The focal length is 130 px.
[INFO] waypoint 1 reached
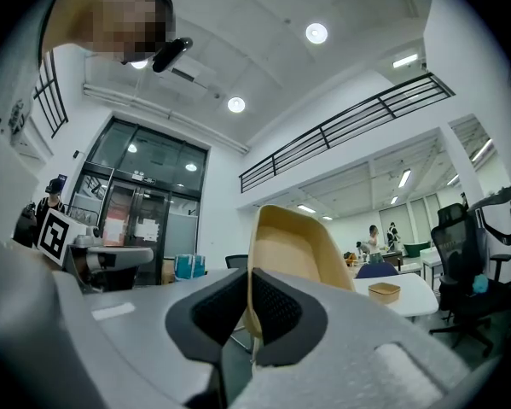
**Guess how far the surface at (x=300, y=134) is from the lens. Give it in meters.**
3.05 metres.

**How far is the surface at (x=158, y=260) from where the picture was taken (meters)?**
2.55 metres.

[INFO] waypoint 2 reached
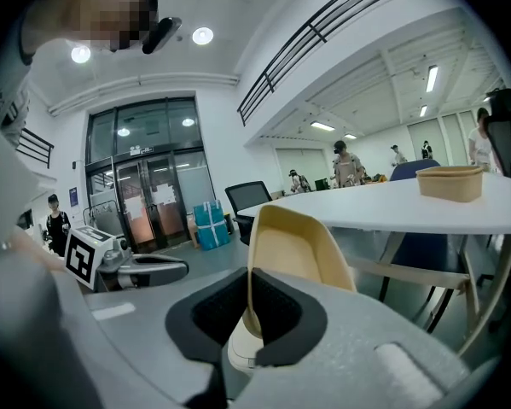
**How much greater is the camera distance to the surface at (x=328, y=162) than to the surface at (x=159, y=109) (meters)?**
2.70 metres.

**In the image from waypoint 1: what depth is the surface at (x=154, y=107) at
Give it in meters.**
2.57 metres.

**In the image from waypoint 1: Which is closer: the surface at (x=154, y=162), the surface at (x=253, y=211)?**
The surface at (x=154, y=162).

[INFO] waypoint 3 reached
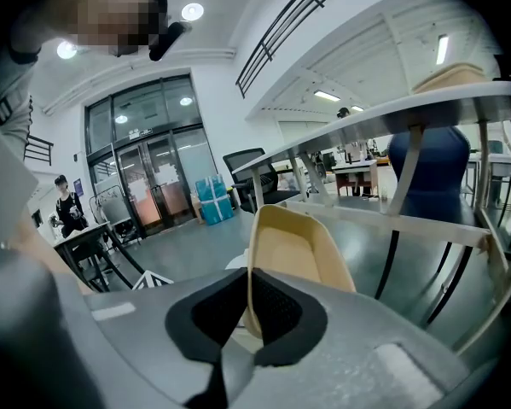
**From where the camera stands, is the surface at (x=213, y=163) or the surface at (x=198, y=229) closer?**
The surface at (x=198, y=229).

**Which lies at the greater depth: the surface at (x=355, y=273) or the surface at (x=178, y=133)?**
The surface at (x=178, y=133).

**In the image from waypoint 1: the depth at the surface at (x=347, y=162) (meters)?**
1.93 metres.

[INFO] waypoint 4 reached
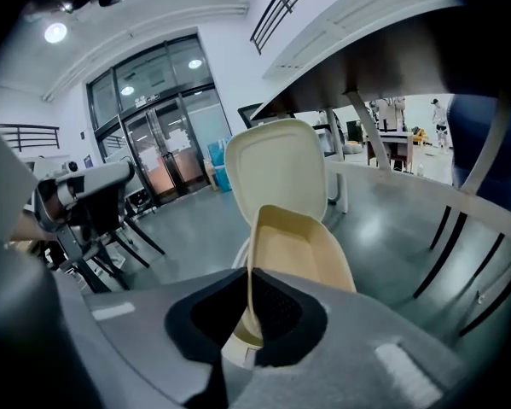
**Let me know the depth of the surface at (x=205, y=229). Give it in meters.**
1.28 metres.

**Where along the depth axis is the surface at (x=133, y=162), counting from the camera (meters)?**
2.33 metres.

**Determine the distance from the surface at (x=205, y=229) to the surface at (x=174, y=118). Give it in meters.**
2.97 metres.

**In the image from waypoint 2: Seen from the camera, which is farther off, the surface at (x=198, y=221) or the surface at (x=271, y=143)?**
The surface at (x=271, y=143).

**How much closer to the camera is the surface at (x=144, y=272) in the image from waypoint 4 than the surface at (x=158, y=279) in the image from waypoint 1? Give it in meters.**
1.60 metres.

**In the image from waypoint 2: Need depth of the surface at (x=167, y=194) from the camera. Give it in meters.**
2.92 metres.

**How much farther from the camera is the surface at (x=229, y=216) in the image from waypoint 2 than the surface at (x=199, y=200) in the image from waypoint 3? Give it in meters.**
0.79 metres.

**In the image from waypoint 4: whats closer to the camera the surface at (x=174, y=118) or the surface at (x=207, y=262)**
The surface at (x=207, y=262).

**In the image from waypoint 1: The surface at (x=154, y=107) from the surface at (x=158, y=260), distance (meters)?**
4.22 metres.

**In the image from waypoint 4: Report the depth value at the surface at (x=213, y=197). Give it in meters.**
2.23 metres.

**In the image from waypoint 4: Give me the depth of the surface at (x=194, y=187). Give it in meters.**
3.17 metres.

